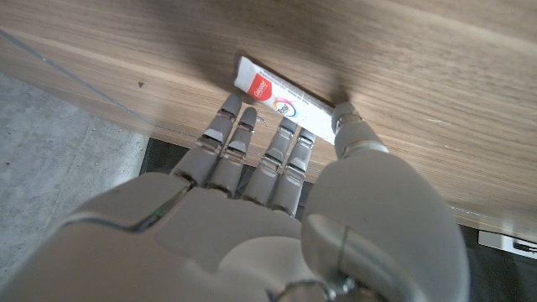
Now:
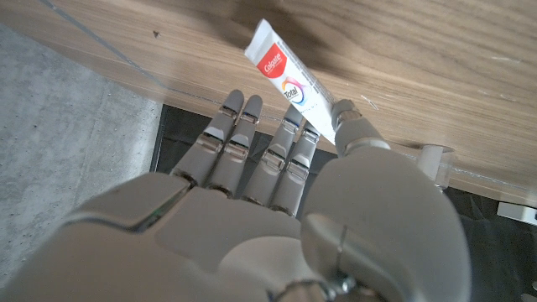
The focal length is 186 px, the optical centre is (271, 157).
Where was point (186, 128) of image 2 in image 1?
[171, 160]
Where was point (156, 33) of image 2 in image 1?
[141, 84]
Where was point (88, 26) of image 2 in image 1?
[76, 74]
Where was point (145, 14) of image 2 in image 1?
[131, 70]
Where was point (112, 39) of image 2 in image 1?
[100, 85]
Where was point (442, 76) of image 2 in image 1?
[395, 130]
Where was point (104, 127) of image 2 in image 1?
[84, 161]
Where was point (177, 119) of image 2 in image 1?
[163, 152]
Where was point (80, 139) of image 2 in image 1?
[56, 175]
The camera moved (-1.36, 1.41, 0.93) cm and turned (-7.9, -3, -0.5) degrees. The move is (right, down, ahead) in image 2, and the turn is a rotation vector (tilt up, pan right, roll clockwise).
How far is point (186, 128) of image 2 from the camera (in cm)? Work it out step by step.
Match in image 1: (171, 160)
Lens distortion: small
Without the rotation = (171, 160) rotated by (7.9, 3, 0.5) degrees = (183, 134)
Disparity in y = 134 - 128 = 6 px, too small to triangulate
Estimated depth ≈ 69.9 cm
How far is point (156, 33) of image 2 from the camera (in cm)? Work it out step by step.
Match in image 1: (141, 84)
Lens distortion: small, but non-square pixels can throw off triangulation
Estimated depth ≈ 19.6 cm
